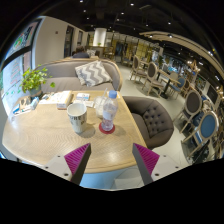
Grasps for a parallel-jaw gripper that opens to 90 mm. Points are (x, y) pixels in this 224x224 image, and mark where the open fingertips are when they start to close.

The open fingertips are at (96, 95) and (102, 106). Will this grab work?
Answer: No

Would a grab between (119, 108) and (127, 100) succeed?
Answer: No

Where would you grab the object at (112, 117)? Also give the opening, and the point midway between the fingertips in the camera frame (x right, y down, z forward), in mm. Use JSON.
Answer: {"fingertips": [[104, 100], [120, 99]], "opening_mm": 70, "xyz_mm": [0, -47, 340]}

